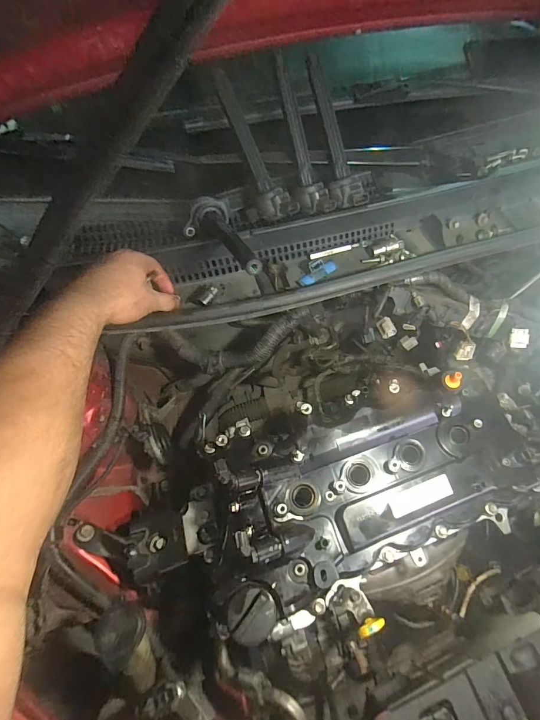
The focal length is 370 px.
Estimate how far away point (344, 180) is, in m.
0.455
